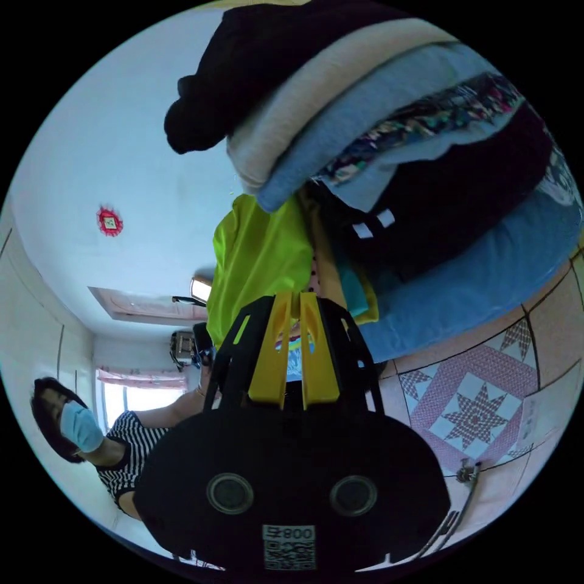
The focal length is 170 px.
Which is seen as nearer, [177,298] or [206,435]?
[206,435]

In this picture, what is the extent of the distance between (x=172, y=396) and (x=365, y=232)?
14.680ft

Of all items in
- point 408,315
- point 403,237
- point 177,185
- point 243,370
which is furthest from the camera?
point 177,185

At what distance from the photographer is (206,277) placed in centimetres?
174.9

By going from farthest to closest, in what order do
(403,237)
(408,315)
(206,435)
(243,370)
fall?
(408,315) > (403,237) > (243,370) > (206,435)

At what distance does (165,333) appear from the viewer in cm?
280.2

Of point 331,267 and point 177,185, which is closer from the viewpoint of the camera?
point 331,267

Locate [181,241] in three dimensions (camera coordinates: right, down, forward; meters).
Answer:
(-0.948, -0.463, 1.201)

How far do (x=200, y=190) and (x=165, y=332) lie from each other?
3.074 meters

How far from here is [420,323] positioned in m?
0.231

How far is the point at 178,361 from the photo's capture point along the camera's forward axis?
282.0 cm

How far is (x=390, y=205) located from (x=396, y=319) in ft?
0.641

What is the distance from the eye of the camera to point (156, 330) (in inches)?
103.38

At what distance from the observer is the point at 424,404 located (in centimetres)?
57.7

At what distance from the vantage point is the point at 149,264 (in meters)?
1.306

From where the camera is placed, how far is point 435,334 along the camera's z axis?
218mm

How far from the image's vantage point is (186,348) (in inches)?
111.31

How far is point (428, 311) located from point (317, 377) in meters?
0.246

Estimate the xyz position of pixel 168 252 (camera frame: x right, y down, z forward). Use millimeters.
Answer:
(-1138, -399, 1256)

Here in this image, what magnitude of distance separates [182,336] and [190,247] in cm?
240.5

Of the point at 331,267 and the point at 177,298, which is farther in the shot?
the point at 177,298

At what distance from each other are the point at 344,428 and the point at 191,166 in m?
1.206

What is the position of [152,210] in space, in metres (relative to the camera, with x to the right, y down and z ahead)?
(-1.001, -0.608, 0.860)
